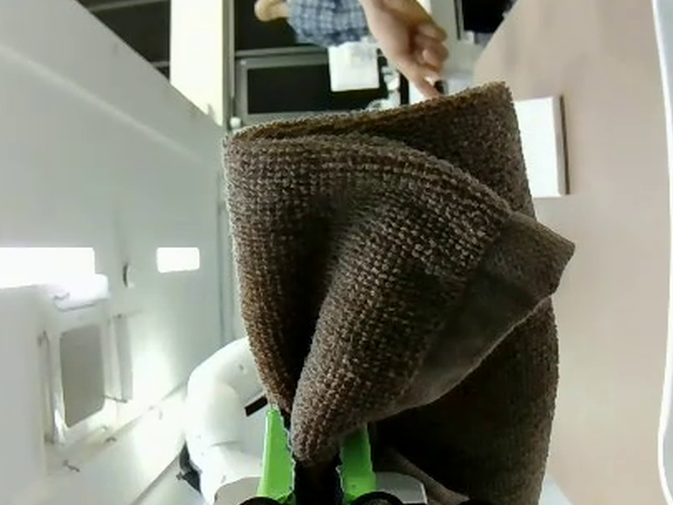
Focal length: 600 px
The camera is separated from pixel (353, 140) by 0.12 m.
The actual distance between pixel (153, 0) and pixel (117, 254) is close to 3.44 m.
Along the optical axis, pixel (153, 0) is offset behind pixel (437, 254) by 5.62 m.
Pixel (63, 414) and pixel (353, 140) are 3.11 m apart.
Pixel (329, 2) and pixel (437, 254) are 3.92 m apart.
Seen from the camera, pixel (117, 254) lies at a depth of 3.59 m.
